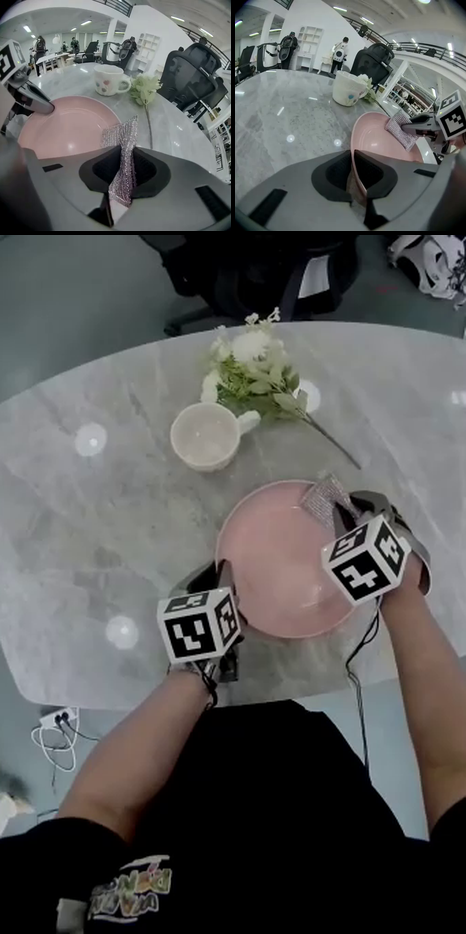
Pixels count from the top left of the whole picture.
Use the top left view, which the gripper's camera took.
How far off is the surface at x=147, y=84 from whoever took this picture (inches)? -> about 8.9 in
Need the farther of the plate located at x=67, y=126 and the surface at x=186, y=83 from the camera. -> the surface at x=186, y=83
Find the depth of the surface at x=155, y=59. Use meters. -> about 2.137 m
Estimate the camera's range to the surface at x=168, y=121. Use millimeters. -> about 209 mm
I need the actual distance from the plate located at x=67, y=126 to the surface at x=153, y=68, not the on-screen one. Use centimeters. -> about 362.7 cm
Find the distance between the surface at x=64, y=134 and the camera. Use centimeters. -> about 14.1 cm
